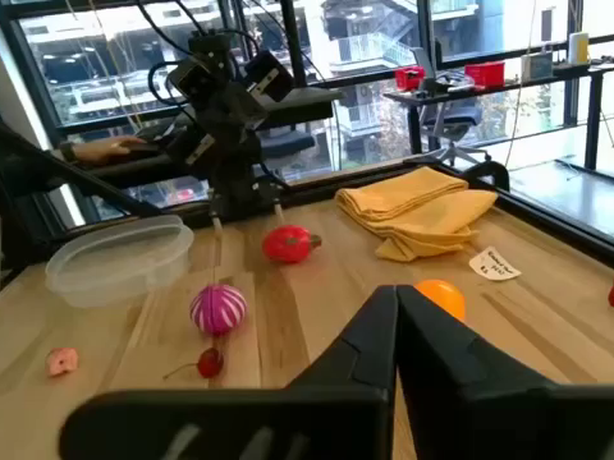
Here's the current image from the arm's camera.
I'm about to grab the purple striped bulb. How wide is it? Use mm. Roughly is fine. Answer in JSON.

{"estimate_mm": 51}

Tell me the distance from the viewpoint to the purple striped bulb. Use mm. Roughly is fine. Answer in JSON.

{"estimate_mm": 414}

